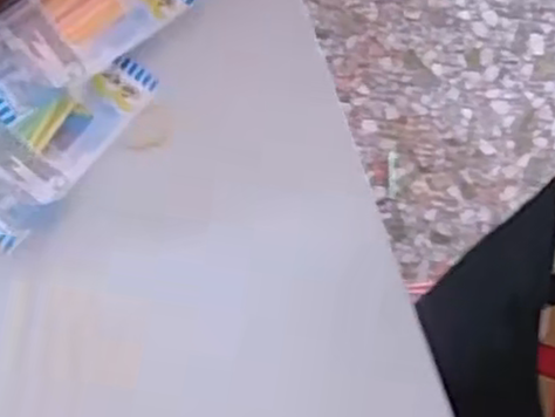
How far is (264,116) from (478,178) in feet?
2.248

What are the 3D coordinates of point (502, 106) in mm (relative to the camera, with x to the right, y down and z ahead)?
(283, -129, 1051)

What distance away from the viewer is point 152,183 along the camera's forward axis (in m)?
0.403

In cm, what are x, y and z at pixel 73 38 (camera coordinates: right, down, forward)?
(-9.1, -7.6, 37.6)

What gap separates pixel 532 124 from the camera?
1.044m

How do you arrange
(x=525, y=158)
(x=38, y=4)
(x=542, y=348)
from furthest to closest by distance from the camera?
(x=525, y=158) > (x=542, y=348) > (x=38, y=4)

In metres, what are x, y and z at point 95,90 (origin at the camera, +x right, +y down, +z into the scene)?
(-0.084, -0.054, 0.392)

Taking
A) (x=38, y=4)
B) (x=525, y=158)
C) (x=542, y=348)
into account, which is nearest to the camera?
(x=38, y=4)

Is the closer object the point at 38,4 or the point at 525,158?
the point at 38,4

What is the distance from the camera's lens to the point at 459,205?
1030mm

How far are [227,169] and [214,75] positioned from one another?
0.045 m

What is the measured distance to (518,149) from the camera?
3.404ft

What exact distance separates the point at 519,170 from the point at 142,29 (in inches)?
29.14

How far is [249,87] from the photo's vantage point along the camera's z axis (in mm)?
403

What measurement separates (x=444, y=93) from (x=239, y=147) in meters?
0.705

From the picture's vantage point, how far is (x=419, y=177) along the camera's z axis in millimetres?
1042

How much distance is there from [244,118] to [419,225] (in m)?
0.653

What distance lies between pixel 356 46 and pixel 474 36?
0.498 ft

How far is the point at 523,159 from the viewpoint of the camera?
3.394 feet

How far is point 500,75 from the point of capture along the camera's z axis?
1057 millimetres

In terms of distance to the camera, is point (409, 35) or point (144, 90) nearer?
point (144, 90)

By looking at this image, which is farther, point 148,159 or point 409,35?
point 409,35

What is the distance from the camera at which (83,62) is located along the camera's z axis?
0.378 m
